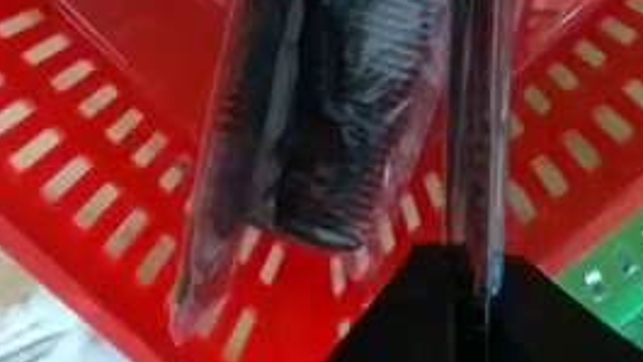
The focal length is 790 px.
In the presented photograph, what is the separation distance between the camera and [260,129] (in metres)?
0.148

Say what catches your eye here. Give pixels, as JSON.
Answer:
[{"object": "clear wrapper", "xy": [328, 18]}]

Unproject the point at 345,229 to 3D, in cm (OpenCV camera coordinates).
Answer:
(0.5, 0.9, 15.4)

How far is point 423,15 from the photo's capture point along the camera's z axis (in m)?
0.142

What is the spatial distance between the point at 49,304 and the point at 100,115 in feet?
0.167

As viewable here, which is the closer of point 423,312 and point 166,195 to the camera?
point 423,312

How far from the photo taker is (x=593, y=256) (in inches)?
5.02

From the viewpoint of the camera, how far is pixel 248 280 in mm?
157

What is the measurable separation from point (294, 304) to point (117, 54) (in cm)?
6.6

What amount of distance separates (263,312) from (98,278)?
3.4cm

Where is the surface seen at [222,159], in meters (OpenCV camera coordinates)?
(-0.018, -0.004, 0.148)

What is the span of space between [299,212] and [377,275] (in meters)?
0.021

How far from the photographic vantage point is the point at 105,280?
0.448ft

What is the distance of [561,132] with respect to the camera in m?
0.144

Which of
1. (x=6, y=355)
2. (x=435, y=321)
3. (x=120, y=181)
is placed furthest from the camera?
(x=6, y=355)

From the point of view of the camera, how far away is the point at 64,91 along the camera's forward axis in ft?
0.515

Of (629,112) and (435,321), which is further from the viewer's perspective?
(629,112)

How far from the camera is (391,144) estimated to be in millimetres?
149
